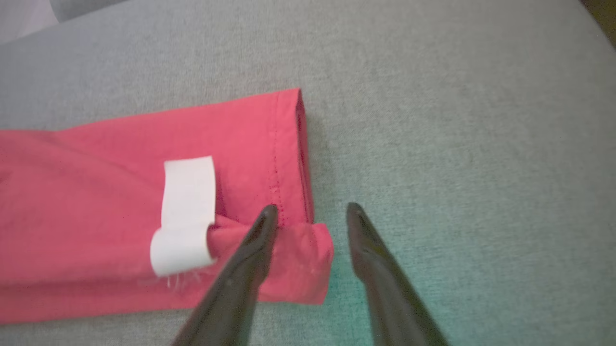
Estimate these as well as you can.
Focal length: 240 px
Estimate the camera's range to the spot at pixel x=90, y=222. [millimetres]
130 millimetres

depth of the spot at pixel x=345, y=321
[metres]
0.121 metres

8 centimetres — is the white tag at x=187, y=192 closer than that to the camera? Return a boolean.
false

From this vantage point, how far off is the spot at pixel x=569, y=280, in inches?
4.6 inches

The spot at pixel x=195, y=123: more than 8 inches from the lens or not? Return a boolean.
false

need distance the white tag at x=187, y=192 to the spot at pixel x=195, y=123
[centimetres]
4.8 centimetres

